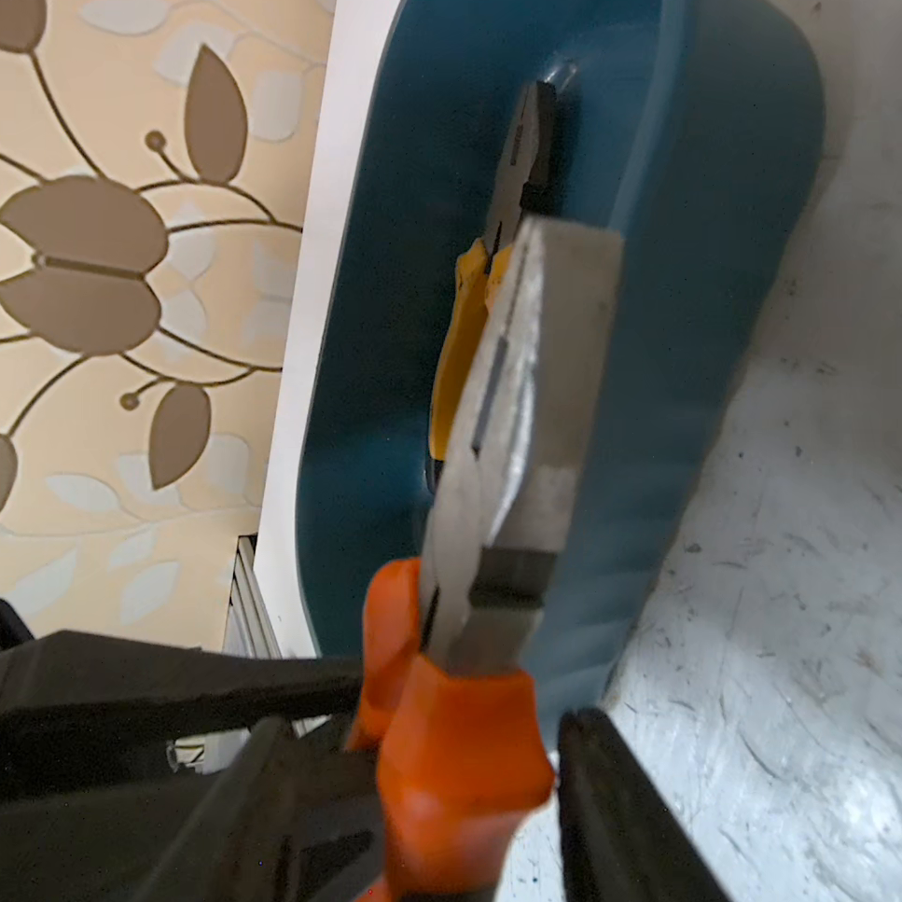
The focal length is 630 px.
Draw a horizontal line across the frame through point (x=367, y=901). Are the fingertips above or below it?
In the frame, the fingertips are above point (x=367, y=901).

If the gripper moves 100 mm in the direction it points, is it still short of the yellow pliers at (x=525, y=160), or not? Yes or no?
Yes.

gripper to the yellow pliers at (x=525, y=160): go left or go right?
From what I can see, right.

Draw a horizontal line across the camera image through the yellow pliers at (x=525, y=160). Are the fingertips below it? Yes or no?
Yes.

